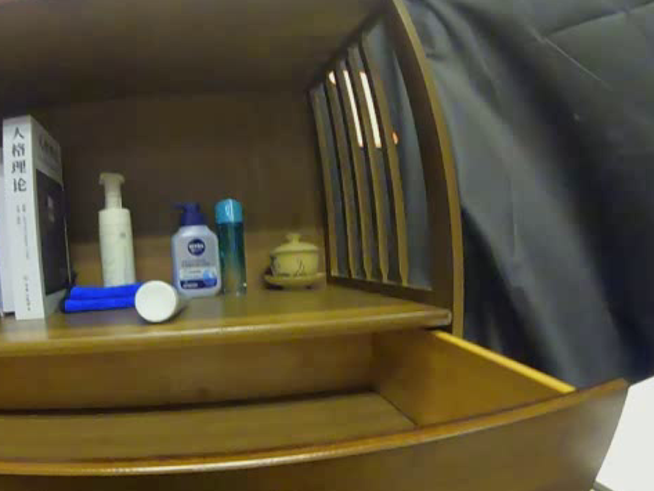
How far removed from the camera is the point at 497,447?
164mm

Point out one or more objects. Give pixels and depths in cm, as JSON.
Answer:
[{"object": "blue cloth", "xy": [101, 298], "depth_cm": 45.9}, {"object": "blue-capped bottle", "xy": [194, 251], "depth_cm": 55.2}, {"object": "countertop stand upright books", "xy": [14, 216], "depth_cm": 39.9}, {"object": "white round container", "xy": [156, 300], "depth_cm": 35.1}, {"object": "small lidded pot", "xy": [295, 260], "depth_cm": 60.7}, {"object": "white pump bottle", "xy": [114, 230], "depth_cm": 52.4}]

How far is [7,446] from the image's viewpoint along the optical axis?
283mm

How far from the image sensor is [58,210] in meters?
0.515

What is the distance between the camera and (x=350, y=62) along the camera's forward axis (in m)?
0.561

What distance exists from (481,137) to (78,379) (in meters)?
1.219

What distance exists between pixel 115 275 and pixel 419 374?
0.382 metres

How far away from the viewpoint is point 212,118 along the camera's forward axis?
26.80 inches

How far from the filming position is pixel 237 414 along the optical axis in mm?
408

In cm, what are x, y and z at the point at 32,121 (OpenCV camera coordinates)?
(-31.1, -18.1, 42.1)

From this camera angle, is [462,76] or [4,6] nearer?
[4,6]

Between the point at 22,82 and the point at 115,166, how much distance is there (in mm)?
209

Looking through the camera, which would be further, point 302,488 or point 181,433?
point 181,433

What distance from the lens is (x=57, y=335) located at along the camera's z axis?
0.308 m

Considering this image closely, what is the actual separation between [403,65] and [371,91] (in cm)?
7.6

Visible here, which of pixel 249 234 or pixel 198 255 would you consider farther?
pixel 249 234

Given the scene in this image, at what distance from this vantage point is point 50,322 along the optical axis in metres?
0.364

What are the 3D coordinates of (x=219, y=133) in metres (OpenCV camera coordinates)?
(-0.155, -0.205, 0.681)
